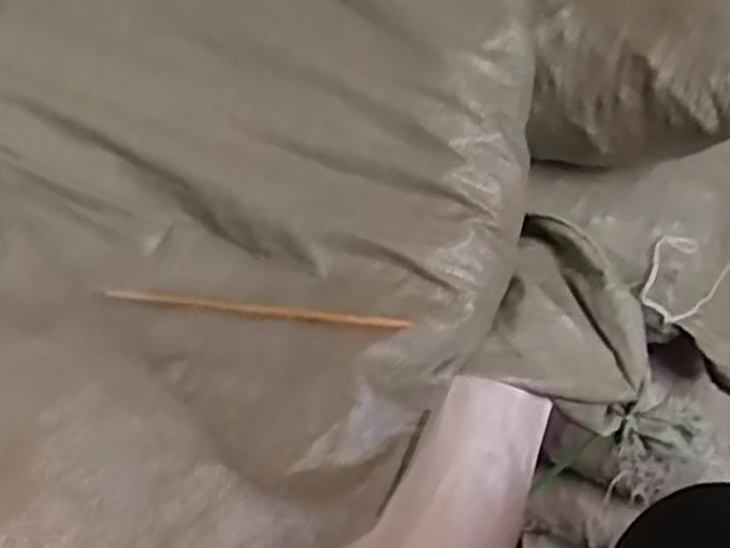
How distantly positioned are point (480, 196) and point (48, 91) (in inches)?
13.52

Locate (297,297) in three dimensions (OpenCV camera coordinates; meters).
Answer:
(-0.048, 0.016, 0.612)

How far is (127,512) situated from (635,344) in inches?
16.50

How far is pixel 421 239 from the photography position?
0.605 m

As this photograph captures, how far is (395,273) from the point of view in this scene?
0.601m

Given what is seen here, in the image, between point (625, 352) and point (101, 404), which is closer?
point (101, 404)

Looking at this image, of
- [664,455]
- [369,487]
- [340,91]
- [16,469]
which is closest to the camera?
[16,469]

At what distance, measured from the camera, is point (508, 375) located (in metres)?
0.615

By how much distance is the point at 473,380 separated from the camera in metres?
0.603

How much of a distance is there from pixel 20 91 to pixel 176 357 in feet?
0.884

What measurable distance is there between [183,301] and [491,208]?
0.225m

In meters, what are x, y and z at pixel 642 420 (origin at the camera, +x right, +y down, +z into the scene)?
(0.228, 0.120, 0.713)

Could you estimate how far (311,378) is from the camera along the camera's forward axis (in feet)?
1.784

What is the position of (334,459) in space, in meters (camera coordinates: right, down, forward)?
(-0.018, 0.110, 0.520)

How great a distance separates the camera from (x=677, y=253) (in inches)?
30.31

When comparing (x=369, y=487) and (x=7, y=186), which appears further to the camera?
(x=7, y=186)

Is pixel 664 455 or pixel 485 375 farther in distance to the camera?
pixel 664 455

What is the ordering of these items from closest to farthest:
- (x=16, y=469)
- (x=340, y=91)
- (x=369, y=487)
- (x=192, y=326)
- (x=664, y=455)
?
(x=16, y=469), (x=369, y=487), (x=192, y=326), (x=340, y=91), (x=664, y=455)

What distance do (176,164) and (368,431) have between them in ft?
0.864

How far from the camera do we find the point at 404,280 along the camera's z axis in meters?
0.598

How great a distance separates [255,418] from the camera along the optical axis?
531 mm

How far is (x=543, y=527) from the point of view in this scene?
101.4cm

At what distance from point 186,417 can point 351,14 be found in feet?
1.088
